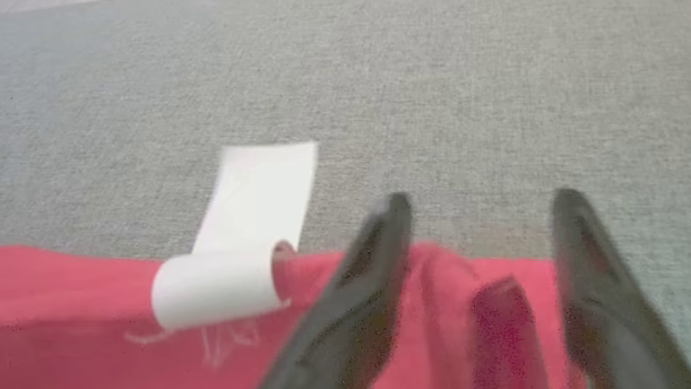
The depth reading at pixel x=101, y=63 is 323 millimetres.
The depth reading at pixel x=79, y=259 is 213 millimetres.
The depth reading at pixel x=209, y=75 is 281 millimetres.
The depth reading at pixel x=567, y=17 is 239 millimetres.
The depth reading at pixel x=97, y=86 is 304 millimetres.
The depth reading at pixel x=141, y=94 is 286 millimetres.
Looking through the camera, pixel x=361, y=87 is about 241 millimetres away.
